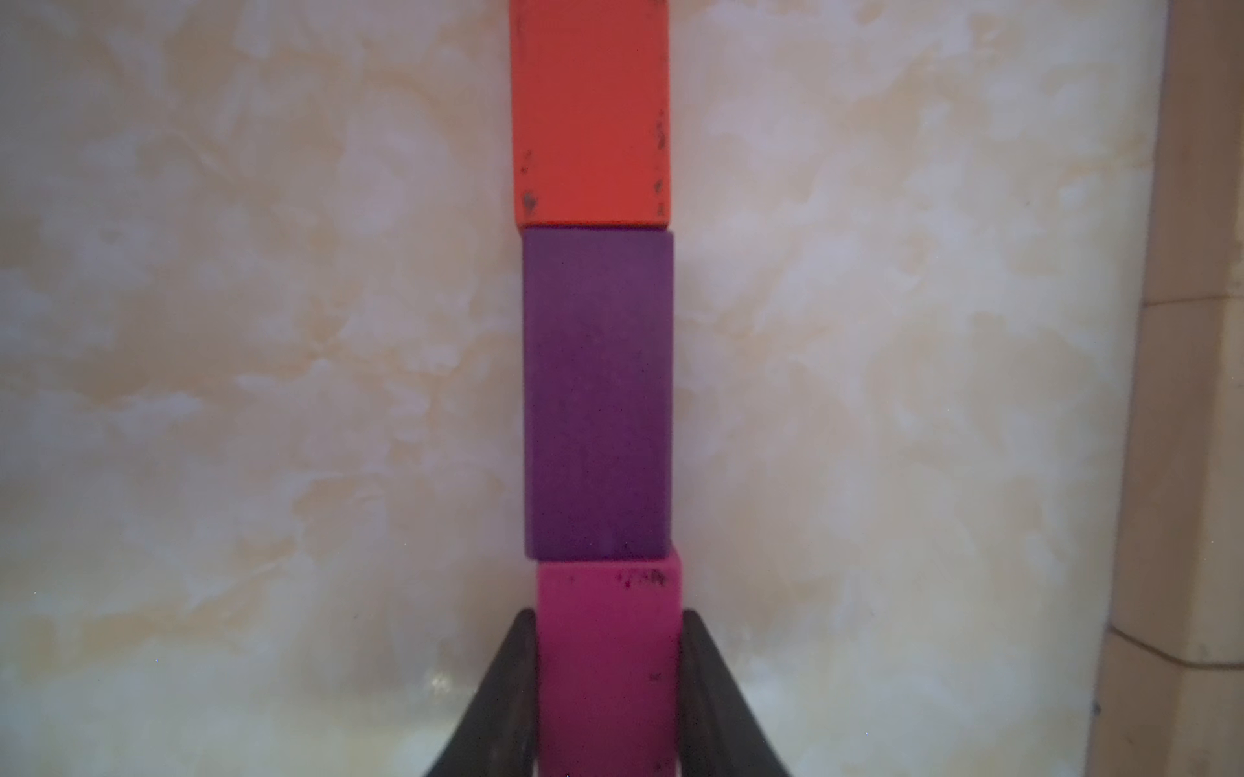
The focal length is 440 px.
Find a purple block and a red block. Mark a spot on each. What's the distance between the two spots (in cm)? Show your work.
Purple block: pixel (598, 276), depth: about 8.1 cm
Red block: pixel (589, 50), depth: about 7.9 cm
Gap in the image plane: about 3.8 cm
Depth gap = 8.1 - 7.9 = 0.2 cm
Total distance = sqrt(gap in the image plane^2 + depth gap^2) = sqrt(3.8^2 + 0.2^2) = 3.8 cm
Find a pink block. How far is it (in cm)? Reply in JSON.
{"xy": [606, 605], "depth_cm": 8.3}
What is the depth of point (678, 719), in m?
0.084
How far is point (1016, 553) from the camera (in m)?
0.107
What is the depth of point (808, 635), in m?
0.104
